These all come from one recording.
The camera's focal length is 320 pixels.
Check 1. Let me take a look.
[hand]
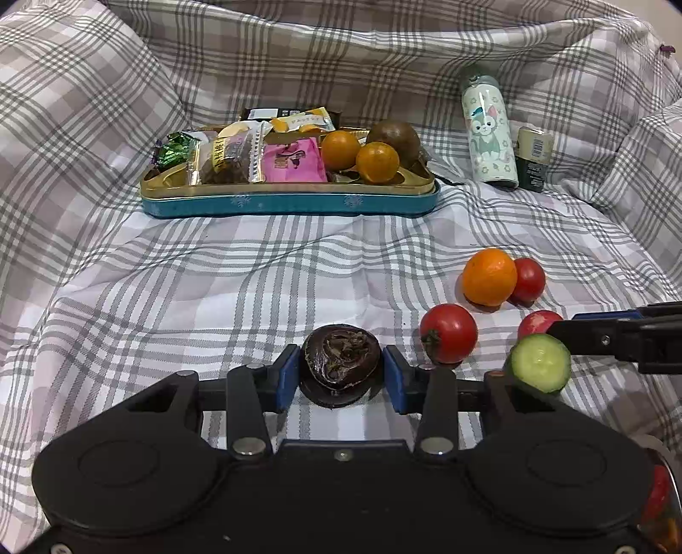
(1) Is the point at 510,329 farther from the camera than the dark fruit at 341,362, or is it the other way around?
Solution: The point at 510,329.
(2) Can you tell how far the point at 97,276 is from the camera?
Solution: Approximately 18.2cm.
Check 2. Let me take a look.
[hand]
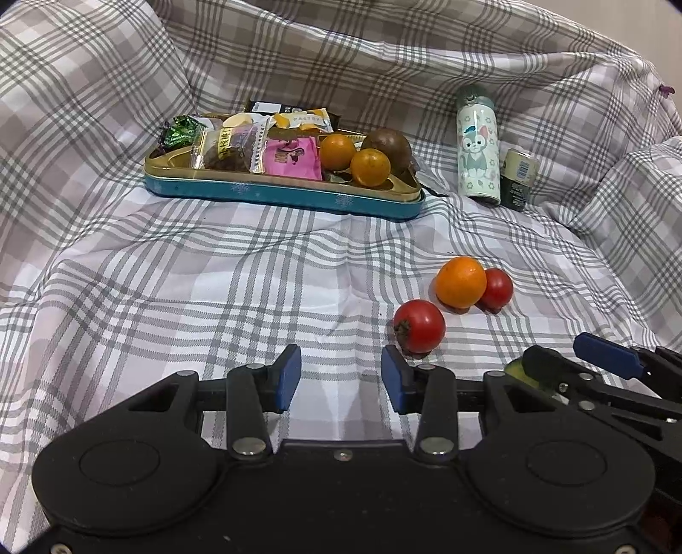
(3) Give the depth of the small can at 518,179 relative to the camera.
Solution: Approximately 42.1cm.
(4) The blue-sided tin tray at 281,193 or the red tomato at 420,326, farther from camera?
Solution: The blue-sided tin tray.
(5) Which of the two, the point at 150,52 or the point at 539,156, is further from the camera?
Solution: The point at 539,156.
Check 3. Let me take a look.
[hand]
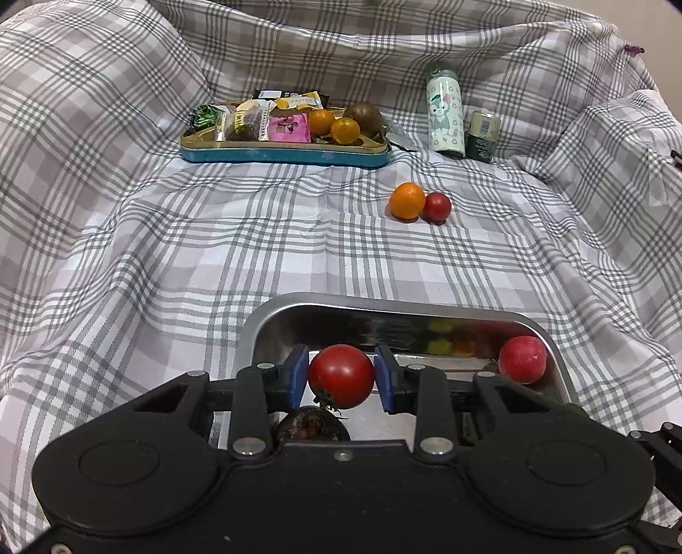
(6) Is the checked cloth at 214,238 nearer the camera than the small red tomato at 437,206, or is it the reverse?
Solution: The checked cloth.
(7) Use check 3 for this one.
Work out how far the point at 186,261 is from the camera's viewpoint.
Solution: Approximately 25.5cm.
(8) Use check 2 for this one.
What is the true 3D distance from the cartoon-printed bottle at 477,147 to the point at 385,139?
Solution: Approximately 16.5cm.
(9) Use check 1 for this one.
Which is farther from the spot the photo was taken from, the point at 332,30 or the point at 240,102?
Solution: The point at 240,102.
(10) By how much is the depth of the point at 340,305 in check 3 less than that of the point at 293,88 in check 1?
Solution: 17.5cm.
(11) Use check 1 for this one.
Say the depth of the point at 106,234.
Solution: Approximately 24.2cm.
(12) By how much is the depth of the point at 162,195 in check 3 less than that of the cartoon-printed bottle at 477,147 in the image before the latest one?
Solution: 10.1cm.
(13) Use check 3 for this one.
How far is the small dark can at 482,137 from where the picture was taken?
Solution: Approximately 49.9cm.
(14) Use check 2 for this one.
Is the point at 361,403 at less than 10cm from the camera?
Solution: No.
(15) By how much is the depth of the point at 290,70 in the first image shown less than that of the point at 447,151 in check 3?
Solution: 12.1cm.
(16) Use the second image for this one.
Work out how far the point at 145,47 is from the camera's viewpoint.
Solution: Approximately 27.6cm.
